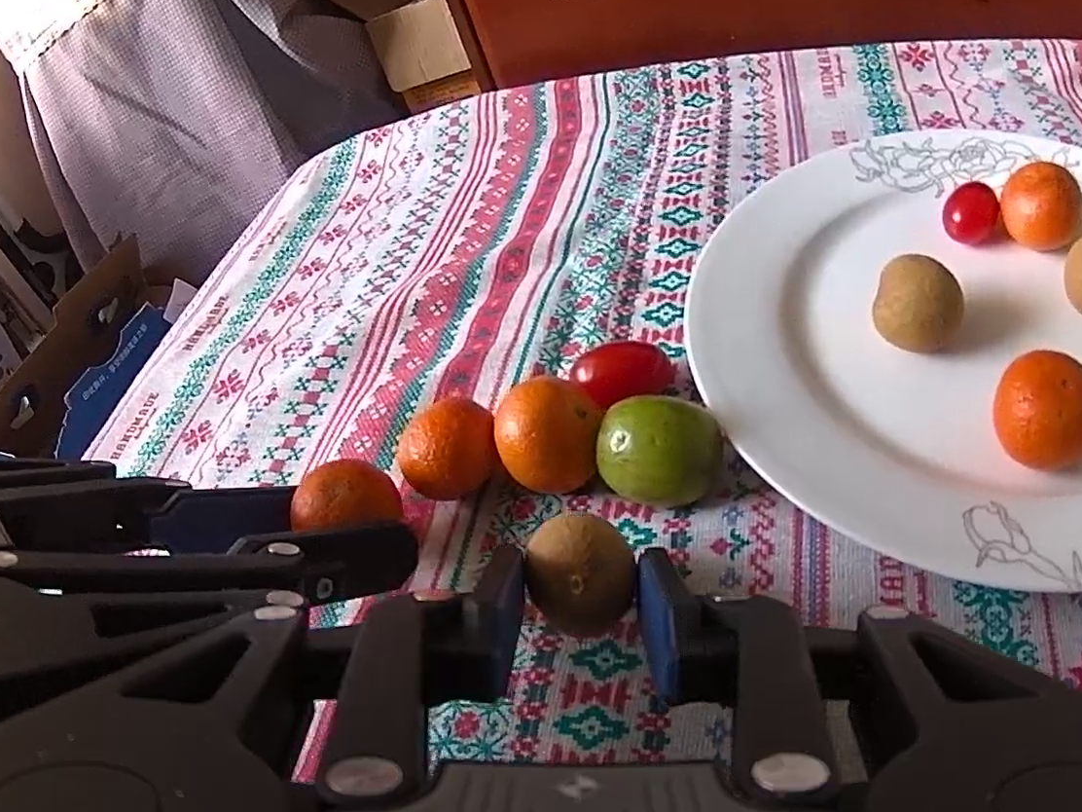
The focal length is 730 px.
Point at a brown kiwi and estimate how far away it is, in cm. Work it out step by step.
Pixel: (577, 557)
Edge pixels: (537, 529), (623, 615)
Apparent span = √((623 - 537)² + (615 - 529)²) = 122 px
Real span ≈ 2.4 cm
Distance from the camera = focal length · real span / apparent span = 730 · 2.4 / 122 = 14.4 cm
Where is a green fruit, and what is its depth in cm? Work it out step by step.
Pixel: (659, 447)
Edge pixels: (597, 442), (721, 458)
Apparent span = √((721 - 597)² + (458 - 442)²) = 125 px
Real span ≈ 3.2 cm
Distance from the camera = focal length · real span / apparent span = 730 · 3.2 / 125 = 18.7 cm
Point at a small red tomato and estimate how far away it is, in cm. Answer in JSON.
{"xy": [972, 214], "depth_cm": 21.4}
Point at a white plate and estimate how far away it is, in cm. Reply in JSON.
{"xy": [880, 438], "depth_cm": 18.1}
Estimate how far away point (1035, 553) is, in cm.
13.5
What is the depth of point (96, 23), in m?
0.448
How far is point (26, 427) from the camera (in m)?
0.489
